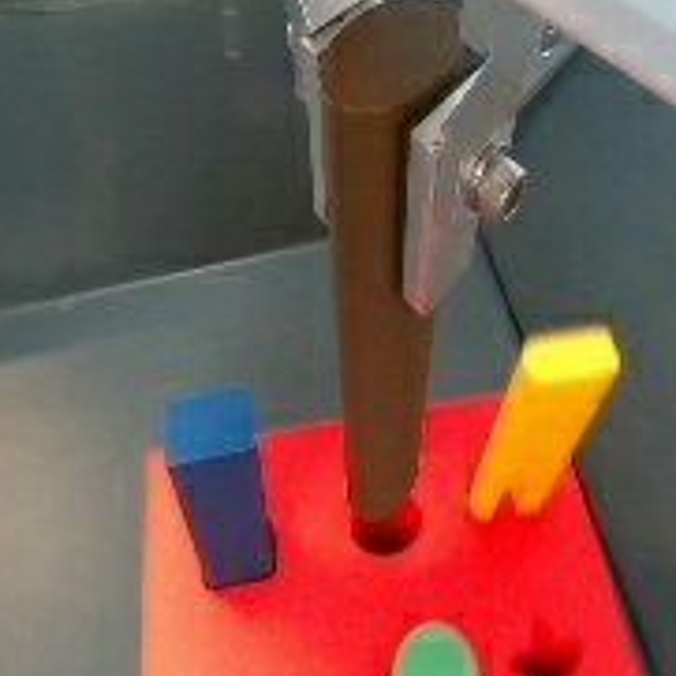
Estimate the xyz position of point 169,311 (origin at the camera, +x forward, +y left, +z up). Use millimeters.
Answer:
(417, 118, 14)

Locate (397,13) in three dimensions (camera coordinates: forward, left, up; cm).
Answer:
(13.6, -1.4, 5.7)

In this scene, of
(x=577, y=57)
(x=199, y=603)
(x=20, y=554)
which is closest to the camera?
(x=199, y=603)

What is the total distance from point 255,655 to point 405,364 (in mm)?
156

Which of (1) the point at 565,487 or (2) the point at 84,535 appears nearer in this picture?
(1) the point at 565,487

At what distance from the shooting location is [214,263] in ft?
1.435

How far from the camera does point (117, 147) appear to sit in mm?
375

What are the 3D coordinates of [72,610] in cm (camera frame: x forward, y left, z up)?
(32.5, 14.6, -11.3)

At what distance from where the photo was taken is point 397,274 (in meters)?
0.147

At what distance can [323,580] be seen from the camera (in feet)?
0.942

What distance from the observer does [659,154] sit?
36.2 centimetres

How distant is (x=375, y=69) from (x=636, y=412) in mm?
290

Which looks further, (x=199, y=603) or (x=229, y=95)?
(x=229, y=95)

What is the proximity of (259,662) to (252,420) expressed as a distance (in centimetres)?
10.7

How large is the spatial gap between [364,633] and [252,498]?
88mm

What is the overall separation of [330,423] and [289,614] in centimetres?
8.1

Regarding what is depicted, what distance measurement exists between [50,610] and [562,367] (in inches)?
11.22

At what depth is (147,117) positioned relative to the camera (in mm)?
372

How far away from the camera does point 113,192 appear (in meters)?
0.390

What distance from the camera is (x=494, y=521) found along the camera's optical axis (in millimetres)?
303

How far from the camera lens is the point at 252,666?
0.269 metres

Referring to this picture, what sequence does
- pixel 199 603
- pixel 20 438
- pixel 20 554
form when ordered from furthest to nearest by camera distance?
pixel 20 438
pixel 20 554
pixel 199 603

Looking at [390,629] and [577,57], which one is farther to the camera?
[577,57]
